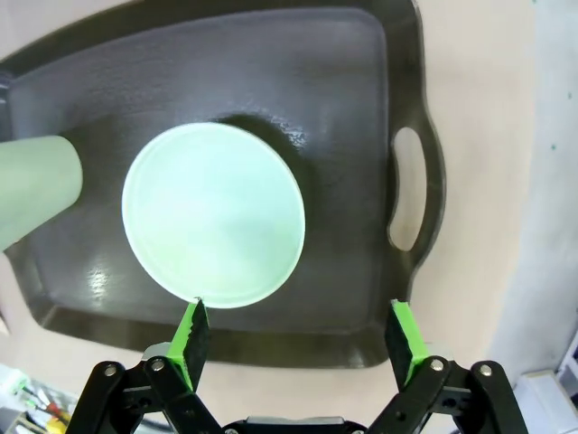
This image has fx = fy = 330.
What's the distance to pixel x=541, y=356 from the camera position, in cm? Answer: I'd estimate 136.6cm.
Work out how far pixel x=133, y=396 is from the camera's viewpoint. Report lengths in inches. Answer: 3.4in, roughly.
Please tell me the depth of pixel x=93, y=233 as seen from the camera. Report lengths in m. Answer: Estimated at 0.260m.
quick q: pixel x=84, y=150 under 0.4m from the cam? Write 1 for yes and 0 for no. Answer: 1
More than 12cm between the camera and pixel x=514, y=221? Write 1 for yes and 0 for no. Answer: 1
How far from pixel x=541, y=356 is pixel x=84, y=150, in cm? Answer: Around 213.1cm.
